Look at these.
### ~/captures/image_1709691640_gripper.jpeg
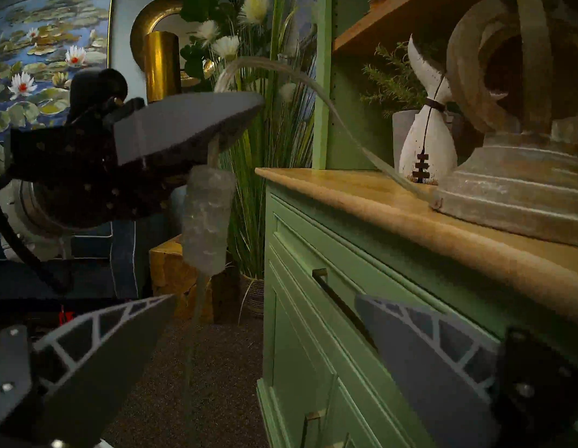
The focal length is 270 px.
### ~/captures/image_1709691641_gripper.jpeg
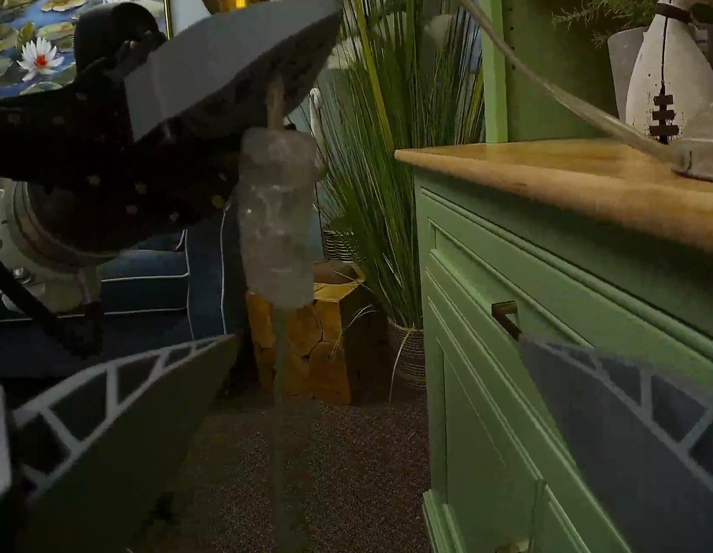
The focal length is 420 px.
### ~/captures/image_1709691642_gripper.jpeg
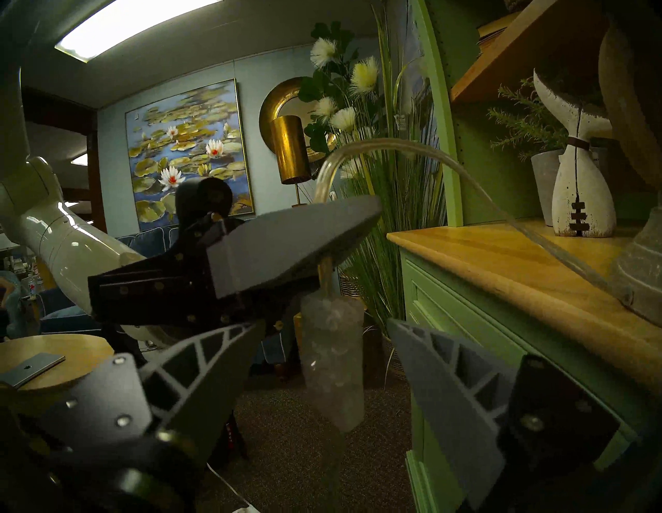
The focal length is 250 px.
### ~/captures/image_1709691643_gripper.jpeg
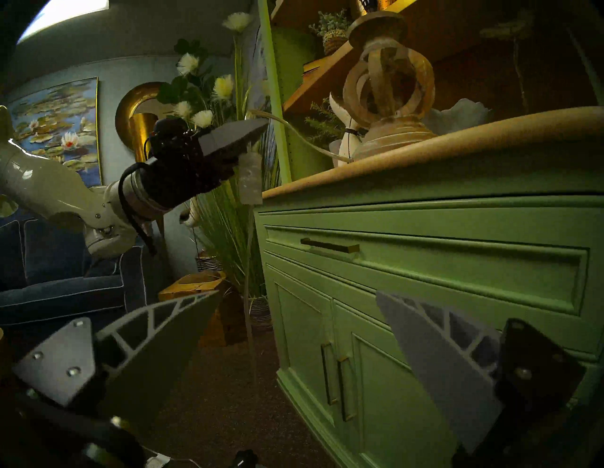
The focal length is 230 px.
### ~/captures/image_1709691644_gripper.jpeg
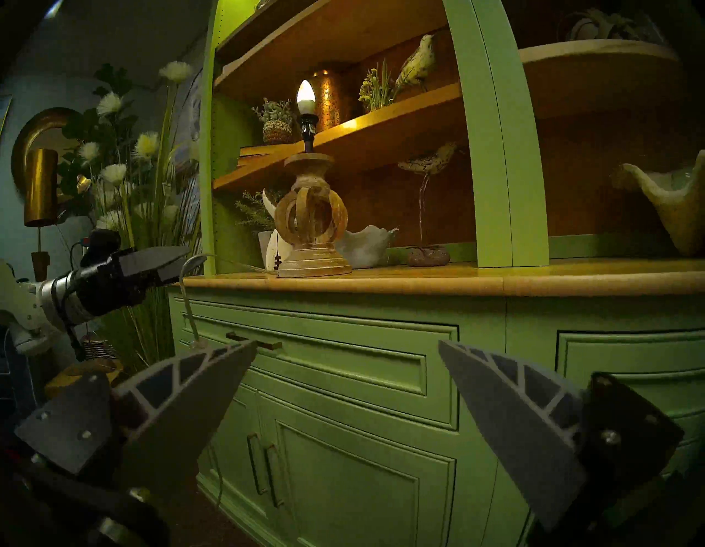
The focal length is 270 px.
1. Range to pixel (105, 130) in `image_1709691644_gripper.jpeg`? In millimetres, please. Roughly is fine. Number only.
1333
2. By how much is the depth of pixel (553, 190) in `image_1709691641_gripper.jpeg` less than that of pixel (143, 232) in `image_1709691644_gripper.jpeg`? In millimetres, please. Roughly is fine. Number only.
841
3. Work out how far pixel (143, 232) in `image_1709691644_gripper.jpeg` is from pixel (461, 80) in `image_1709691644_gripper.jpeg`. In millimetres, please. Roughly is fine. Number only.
1241
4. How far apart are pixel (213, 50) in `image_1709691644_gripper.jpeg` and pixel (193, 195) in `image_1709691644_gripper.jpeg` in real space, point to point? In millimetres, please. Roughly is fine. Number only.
723
